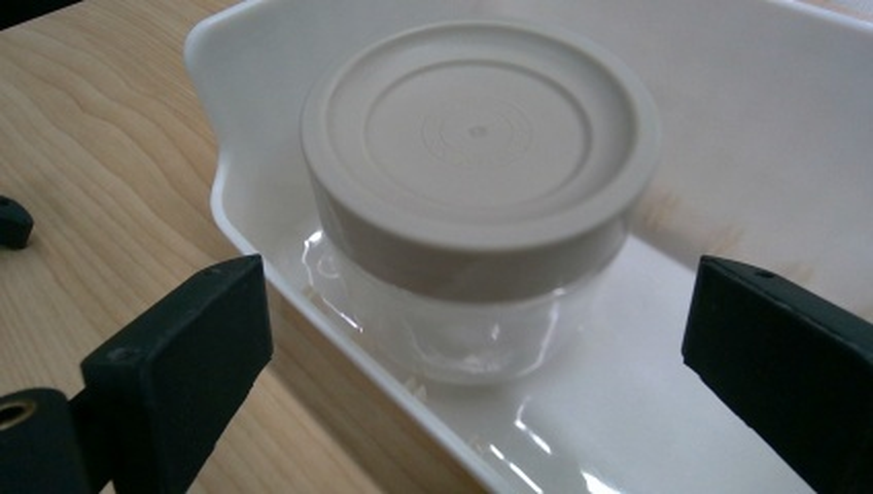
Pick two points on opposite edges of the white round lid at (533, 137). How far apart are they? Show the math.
True size ~ 7.4 cm
Endpoints: (303, 137), (657, 137)
Size in the image = 657 - 303 = 354 px
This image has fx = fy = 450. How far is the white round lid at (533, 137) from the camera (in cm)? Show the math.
Depth = focal length * true size / size in the image = 450 * 7.4 / 354 = 9.4 cm
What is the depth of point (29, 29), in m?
0.29
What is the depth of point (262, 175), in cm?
15.5
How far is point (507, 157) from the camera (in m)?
0.10
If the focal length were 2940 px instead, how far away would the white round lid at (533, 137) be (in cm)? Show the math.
Depth = focal length * true size / size in the image = 2940 * 7.4 / 354 = 61.5 cm
